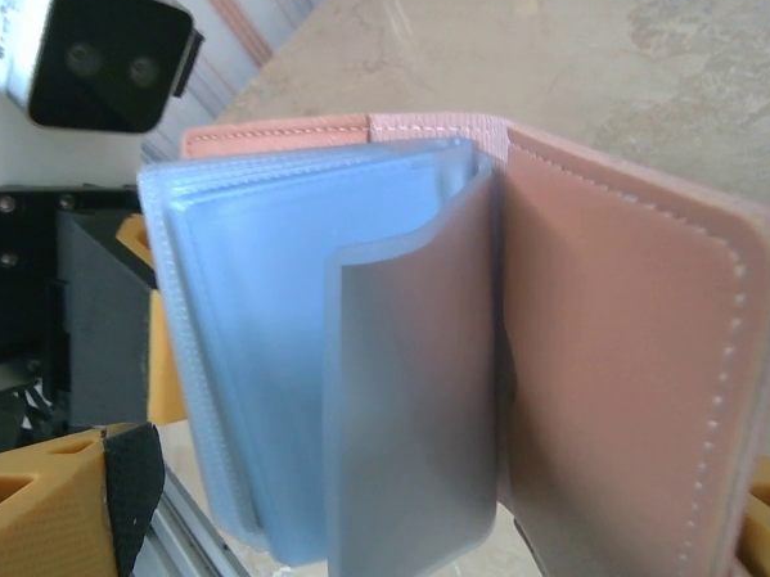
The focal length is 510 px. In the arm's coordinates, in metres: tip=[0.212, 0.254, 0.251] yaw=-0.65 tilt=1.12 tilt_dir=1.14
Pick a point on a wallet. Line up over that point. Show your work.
Wallet: pixel (438, 316)
Spot straight below the gripper: (383, 448)
Offset right in the image ≈ 0.019 m
Offset up in the image ≈ 0.013 m
Image right, in the arm's axes = (cos(yaw), sin(yaw)) = (cos(-0.65), sin(-0.65)) = (0.796, -0.605)
Image up, in the arm's axes = (-sin(yaw), cos(yaw)) = (0.605, 0.796)
Move = offset right · image right + offset up · image up = 0.019 · (0.796, -0.605) + 0.013 · (0.605, 0.796) = (0.023, -0.001) m
Goal = tip + move = (0.212, 0.254) + (0.023, -0.001) = (0.235, 0.253) m
Distance to move = √(0.023² + (-0.001)²) = 0.023 m
Lined up to begin with (within 0.02 m)? 0.023 ≥ 0.02, so no
